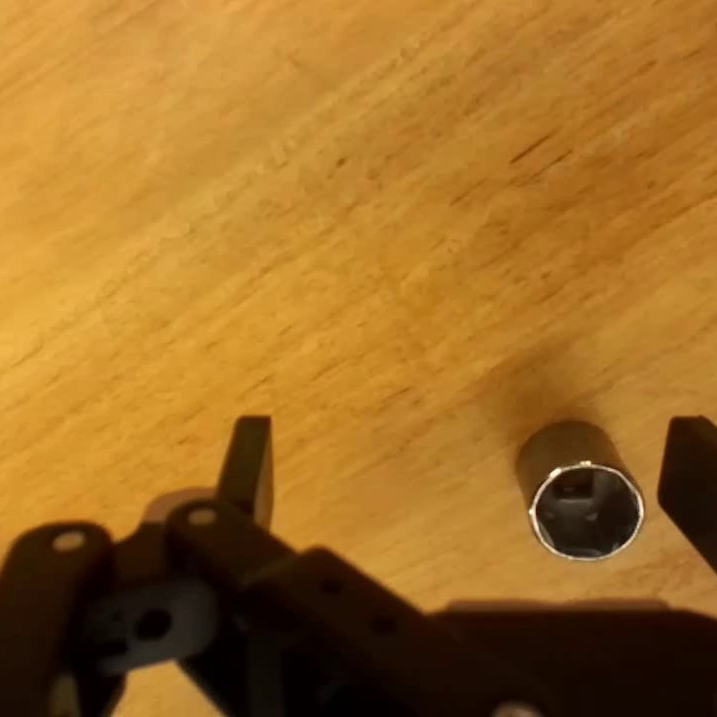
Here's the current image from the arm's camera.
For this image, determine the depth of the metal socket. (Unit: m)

0.182 m.

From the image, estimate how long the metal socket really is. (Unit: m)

0.037 m.

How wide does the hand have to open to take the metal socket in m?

0.026 m.

